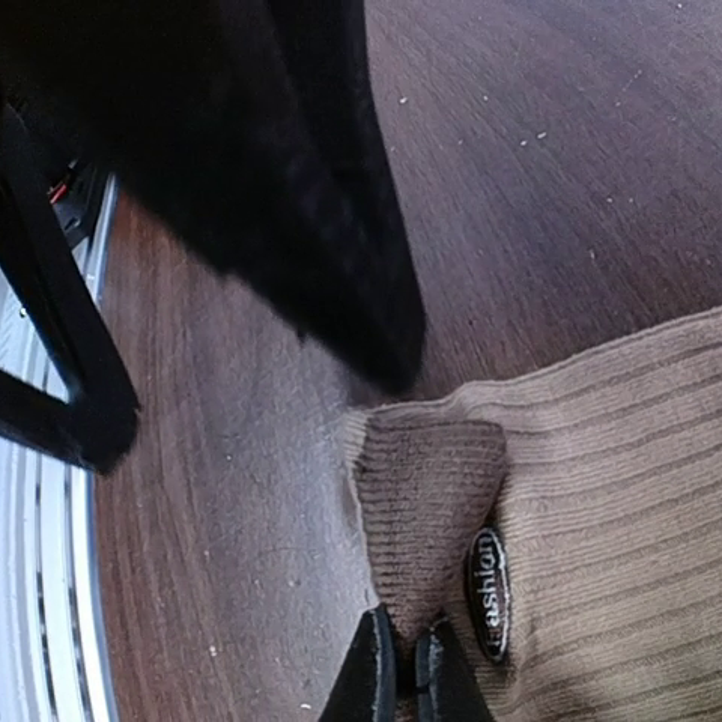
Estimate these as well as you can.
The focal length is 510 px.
What's the planar correction from the current tool axis to the oval label at (486, 572), in mm?
Right: 15 millimeters / up: 13 millimeters.
How far left/right must the TCP travel to sit in line with the tan sock at (683, 510), in mm?
Right: 52 millimeters.
What vertical jog, in the gripper's frame, puts the fingertips in line with the tan sock at (683, 510), in mm?
Up: 27 millimeters.
